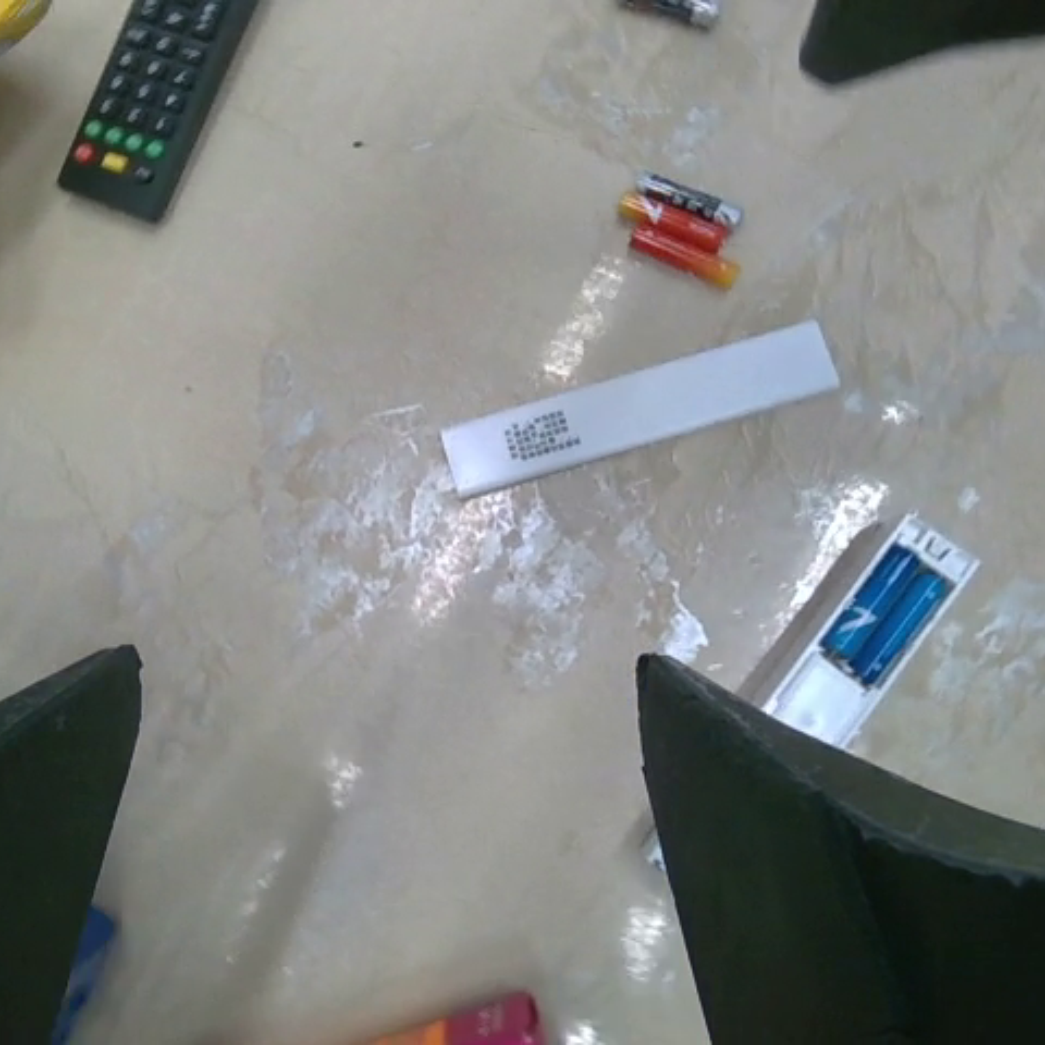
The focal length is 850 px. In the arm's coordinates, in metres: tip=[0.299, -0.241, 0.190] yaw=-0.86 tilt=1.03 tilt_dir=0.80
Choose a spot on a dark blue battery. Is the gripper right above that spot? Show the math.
Dark blue battery: pixel (889, 578)
Spot straight below the gripper: (473, 676)
Offset right in the image ~ 0.145 m
Offset up in the image ~ 0.032 m
Image right, in the arm's axes = (cos(yaw), sin(yaw)) = (cos(-0.86), sin(-0.86)) = (0.652, -0.758)
Image up, in the arm's axes = (-sin(yaw), cos(yaw)) = (0.758, 0.652)
Move = offset right * image right + offset up * image up = 0.145 * (0.652, -0.758) + 0.032 * (0.758, 0.652) = (0.119, -0.089) m
Target = tip + move = (0.299, -0.241) + (0.119, -0.089) = (0.418, -0.330) m
Distance to move = sqrt(0.119**2 + (-0.089)**2) = 0.149 m
Lined up (within 0.02 m)? 0.149 >= 0.02, so no
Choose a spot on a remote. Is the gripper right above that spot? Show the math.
Remote: pixel (173, 53)
Spot straight below the gripper: (473, 676)
Offset right in the image ~ -0.120 m
Offset up in the image ~ 0.256 m
Image right, in the arm's axes = (cos(yaw), sin(yaw)) = (cos(-0.86), sin(-0.86)) = (0.652, -0.758)
Image up, in the arm's axes = (-sin(yaw), cos(yaw)) = (0.758, 0.652)
Move = offset right * image right + offset up * image up = -0.120 * (0.652, -0.758) + 0.256 * (0.758, 0.652) = (0.116, 0.258) m
Target = tip + move = (0.299, -0.241) + (0.116, 0.258) = (0.415, 0.017) m
Distance to move = sqrt(0.116**2 + 0.258**2) = 0.283 m
Lined up (within 0.02 m)? 0.283 >= 0.02, so no
